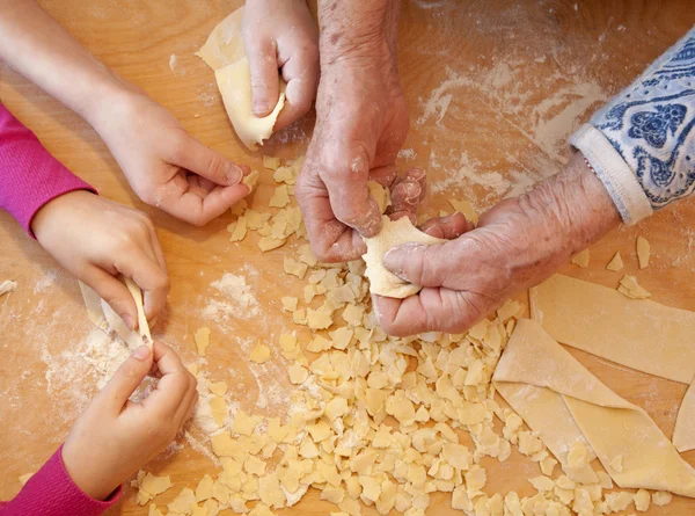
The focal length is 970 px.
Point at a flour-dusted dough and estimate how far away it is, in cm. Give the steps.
Position in the image: (238, 81)
Edge pixels: (219, 23), (261, 144)
Apparent size = sqrt((261 - 219)^2 + (144 - 23)^2) = 128 px
True size: about 8.0 cm
Depth = focal length * true size / apparent size = 970 * 8.0 / 128 = 60.6 cm
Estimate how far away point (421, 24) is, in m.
0.64
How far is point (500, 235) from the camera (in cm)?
54.1
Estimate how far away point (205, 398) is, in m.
0.60
